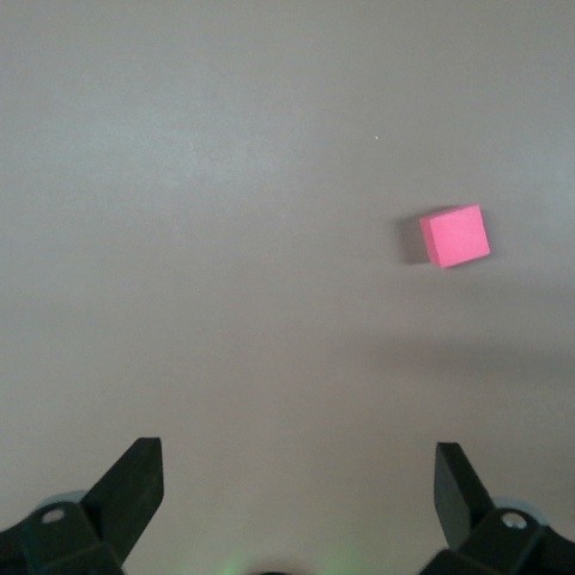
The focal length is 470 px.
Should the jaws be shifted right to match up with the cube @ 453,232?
yes
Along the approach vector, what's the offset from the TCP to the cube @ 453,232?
around 38.0 centimeters
